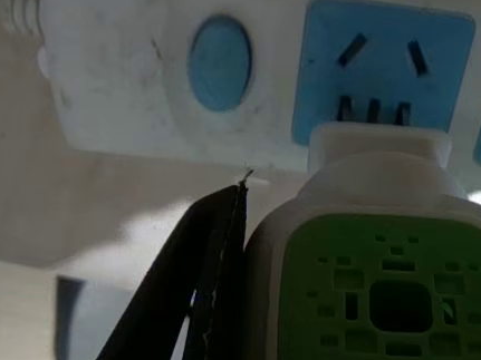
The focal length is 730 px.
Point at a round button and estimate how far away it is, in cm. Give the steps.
Location: (221, 61)
Endpoints: (219, 15), (219, 112)
Apparent span = 112 - 15 = 97 px
Actual span ≈ 2.0 cm
Distance = focal length × actual span / apparent span = 730 × 2.0 / 97 = 15.1 cm
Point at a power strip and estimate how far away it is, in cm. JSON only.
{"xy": [128, 29], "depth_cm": 14.4}
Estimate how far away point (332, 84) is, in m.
0.15
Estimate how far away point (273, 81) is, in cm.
14.7
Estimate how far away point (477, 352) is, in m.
0.10
